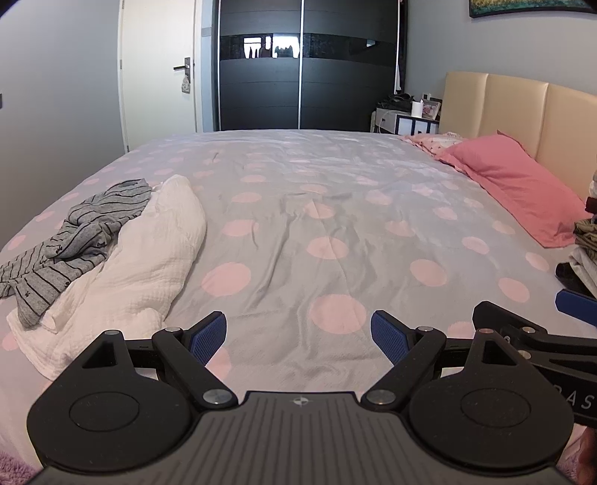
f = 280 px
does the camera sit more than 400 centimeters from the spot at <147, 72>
No.
